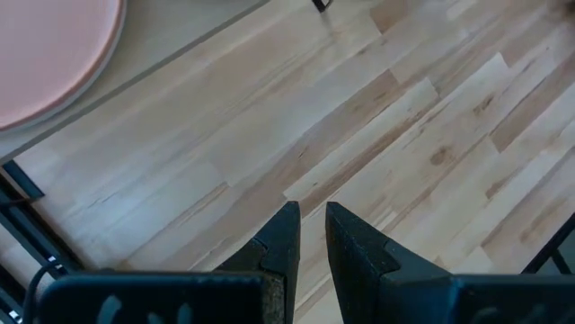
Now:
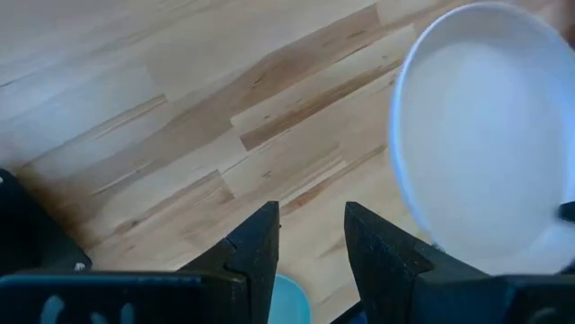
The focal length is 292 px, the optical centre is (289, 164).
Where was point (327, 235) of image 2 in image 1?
hidden
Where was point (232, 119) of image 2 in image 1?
[285, 191]
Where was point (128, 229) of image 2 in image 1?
hidden
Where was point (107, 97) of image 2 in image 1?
[181, 192]
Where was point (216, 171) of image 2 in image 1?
hidden
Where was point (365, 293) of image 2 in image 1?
on the gripper
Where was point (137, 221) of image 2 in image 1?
hidden
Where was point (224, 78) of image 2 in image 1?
[273, 158]
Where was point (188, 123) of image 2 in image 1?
[248, 202]
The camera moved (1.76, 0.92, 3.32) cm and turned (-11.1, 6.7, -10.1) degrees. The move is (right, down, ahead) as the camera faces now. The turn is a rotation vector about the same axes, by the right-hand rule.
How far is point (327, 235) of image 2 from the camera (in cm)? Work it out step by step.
Match in image 1: hidden, so can't triangulate
Depth by eye ≈ 42.2 cm
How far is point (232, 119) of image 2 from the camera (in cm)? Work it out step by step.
Match in image 1: (285, 191)
Lens distortion: small
Corrected for the turn = (285, 191) rotated by (11.1, -6.7, 10.1) degrees = (251, 130)
Parallax in x = 251 - 232 = 19 px
Pixels from centre = 251 - 289 = -38 px
Depth = (focal length * move right - pixels from centre * move ahead) / parallax = (292 * 1.76 - (-38) * 3.32) / 19 = (513.92 - (-126.16)) / 19 = 640.08 / 19 = 33.7 cm
